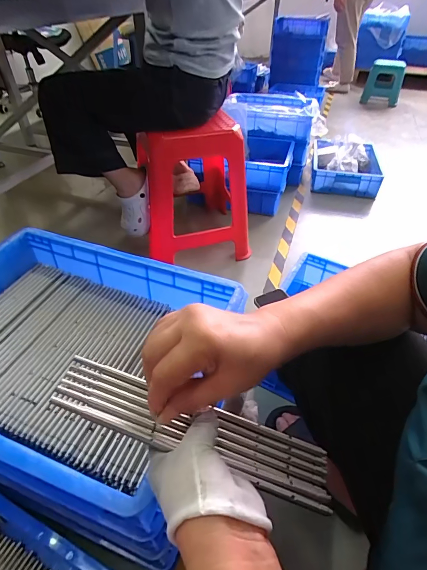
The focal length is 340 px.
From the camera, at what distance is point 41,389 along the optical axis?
445mm

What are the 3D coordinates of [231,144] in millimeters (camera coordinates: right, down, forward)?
(51, -406, 962)

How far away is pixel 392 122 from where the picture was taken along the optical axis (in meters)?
2.239

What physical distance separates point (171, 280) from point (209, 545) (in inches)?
14.04

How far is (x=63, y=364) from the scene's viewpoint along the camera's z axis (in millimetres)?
476

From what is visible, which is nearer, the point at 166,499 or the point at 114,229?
the point at 166,499

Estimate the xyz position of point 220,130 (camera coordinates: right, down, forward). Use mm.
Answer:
(20, -429, 926)

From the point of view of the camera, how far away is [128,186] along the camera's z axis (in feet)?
3.207

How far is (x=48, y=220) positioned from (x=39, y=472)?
158.3 centimetres

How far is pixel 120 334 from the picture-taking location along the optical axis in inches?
20.11

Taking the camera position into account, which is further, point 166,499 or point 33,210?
point 33,210

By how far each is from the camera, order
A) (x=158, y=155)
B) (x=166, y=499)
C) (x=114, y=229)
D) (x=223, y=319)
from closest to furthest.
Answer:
1. (x=166, y=499)
2. (x=223, y=319)
3. (x=158, y=155)
4. (x=114, y=229)

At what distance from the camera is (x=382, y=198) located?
6.707 feet

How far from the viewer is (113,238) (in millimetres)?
1246

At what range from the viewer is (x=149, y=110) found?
83.3cm

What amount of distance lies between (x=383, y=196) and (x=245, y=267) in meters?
1.357

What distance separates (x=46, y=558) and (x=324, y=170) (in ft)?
4.936

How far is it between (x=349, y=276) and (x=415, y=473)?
193 mm

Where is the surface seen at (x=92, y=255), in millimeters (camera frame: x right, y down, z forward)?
(-196, -48, 549)

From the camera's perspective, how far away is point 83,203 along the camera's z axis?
1626 millimetres

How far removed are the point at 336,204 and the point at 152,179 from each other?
85.5 centimetres

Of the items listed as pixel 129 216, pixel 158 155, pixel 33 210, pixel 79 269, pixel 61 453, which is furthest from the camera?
pixel 33 210

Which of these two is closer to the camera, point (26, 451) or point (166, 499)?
point (166, 499)
